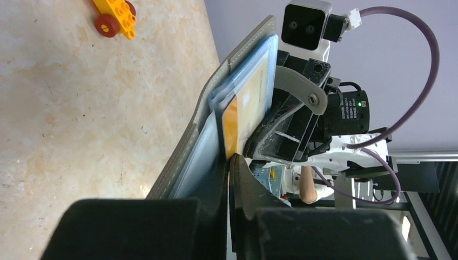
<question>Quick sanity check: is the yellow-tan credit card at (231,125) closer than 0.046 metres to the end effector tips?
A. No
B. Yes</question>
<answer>B</answer>
